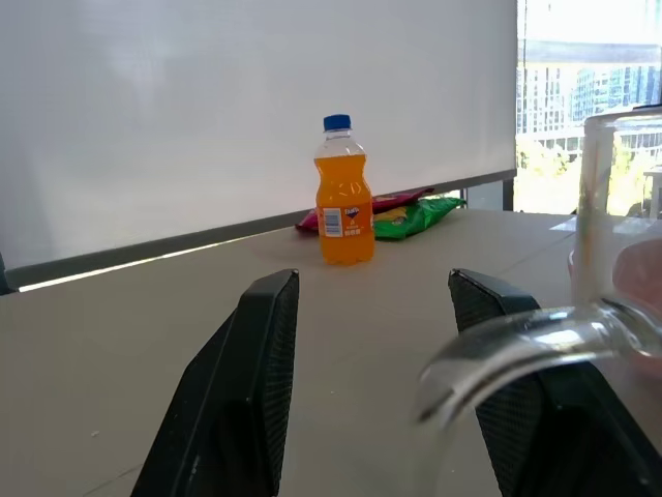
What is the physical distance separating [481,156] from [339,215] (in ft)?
2.927

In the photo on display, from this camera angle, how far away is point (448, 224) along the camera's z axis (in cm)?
60.9

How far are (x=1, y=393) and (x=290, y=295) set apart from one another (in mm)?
250

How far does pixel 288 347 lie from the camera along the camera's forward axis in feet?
0.266

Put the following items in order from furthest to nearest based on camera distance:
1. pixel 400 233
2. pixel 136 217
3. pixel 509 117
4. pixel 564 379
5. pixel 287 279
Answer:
pixel 509 117 > pixel 136 217 > pixel 400 233 > pixel 287 279 > pixel 564 379

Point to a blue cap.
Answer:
(337,122)

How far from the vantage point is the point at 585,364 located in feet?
0.212

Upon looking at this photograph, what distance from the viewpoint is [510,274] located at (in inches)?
14.75

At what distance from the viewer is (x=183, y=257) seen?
532mm

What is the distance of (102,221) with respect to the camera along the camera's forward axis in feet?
2.089

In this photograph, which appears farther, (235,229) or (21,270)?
(235,229)

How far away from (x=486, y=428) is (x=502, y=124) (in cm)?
130.2

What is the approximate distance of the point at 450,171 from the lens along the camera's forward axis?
1.110 meters

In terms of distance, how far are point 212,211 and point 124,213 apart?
0.145 m

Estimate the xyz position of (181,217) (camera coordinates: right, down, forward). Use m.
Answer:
(-0.262, -0.057, 0.707)

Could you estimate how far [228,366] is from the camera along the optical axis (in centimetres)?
6.5

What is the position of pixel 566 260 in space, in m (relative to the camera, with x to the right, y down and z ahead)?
(0.229, 0.009, 0.402)

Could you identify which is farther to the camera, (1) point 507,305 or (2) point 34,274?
(2) point 34,274
